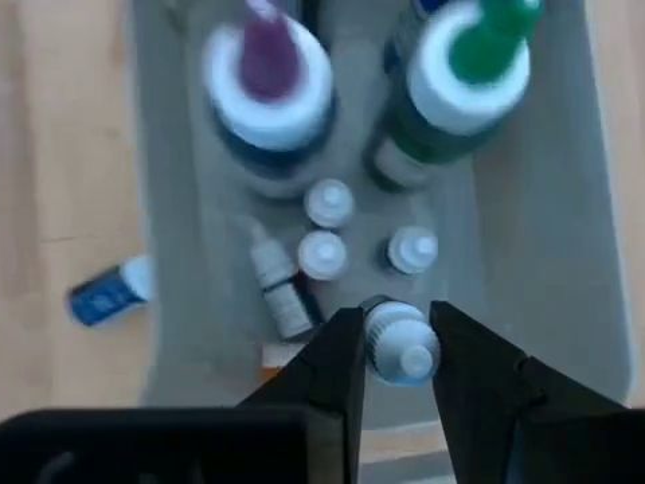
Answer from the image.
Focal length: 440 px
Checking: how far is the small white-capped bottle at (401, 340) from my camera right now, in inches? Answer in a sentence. Measured from the camera, the small white-capped bottle at (401, 340) is 3.5 inches away.
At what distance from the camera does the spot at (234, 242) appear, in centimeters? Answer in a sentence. Looking through the camera, the spot at (234, 242) is about 18.8 centimeters away.
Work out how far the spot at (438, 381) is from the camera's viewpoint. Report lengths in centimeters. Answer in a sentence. Looking through the camera, the spot at (438, 381) is about 9.0 centimeters away.
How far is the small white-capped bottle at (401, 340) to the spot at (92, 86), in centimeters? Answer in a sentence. The segment joining the small white-capped bottle at (401, 340) and the spot at (92, 86) has a length of 17.5 centimeters.
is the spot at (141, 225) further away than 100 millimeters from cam Yes.
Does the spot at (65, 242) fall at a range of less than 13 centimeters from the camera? No.
